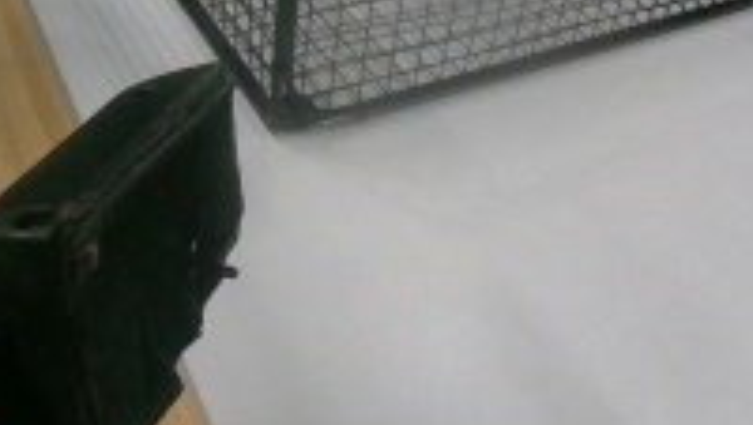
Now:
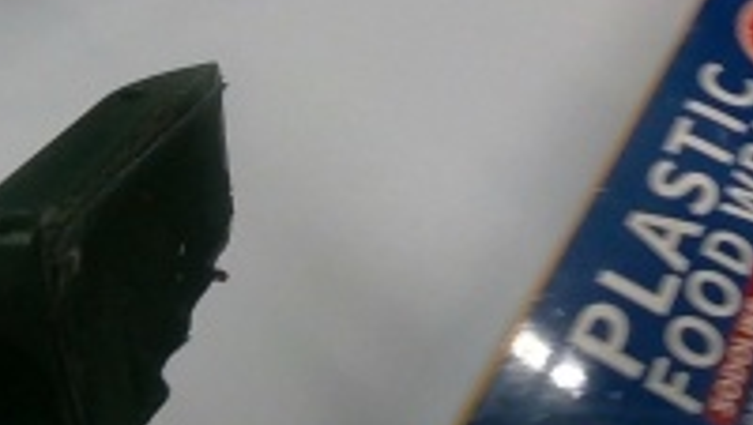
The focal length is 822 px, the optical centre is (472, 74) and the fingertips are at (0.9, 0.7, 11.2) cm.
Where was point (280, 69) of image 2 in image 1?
[628, 234]
